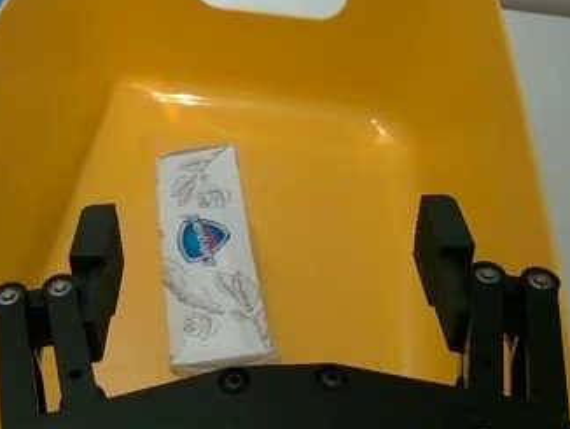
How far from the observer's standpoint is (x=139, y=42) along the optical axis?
0.34 metres

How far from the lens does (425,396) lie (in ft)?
0.39

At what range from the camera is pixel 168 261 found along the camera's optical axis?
0.27 meters

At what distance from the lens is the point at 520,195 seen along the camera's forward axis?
0.717ft

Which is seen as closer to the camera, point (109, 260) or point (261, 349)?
point (109, 260)

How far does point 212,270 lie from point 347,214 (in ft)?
0.32

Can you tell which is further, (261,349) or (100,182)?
(100,182)

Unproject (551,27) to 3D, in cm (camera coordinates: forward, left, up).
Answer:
(45.5, -17.6, 12.4)

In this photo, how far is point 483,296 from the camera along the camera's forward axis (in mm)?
153

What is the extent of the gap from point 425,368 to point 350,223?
0.258ft

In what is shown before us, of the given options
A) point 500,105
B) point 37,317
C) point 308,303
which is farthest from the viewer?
point 308,303

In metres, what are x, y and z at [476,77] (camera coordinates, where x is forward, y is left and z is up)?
(0.271, -0.075, 0.054)

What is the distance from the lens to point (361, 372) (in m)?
0.12

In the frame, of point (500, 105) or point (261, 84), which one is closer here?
point (500, 105)

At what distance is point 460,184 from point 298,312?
8.9 cm

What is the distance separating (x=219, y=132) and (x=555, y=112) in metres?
0.20

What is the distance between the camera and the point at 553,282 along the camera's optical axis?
15.7 cm

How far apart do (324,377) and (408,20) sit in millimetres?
229

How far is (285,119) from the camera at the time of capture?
367 millimetres

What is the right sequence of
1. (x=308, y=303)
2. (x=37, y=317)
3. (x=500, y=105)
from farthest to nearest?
1. (x=308, y=303)
2. (x=500, y=105)
3. (x=37, y=317)

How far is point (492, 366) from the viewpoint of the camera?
0.14 meters

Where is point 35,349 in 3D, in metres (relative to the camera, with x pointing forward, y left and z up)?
(0.148, 0.054, -0.029)

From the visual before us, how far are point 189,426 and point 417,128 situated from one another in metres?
0.26
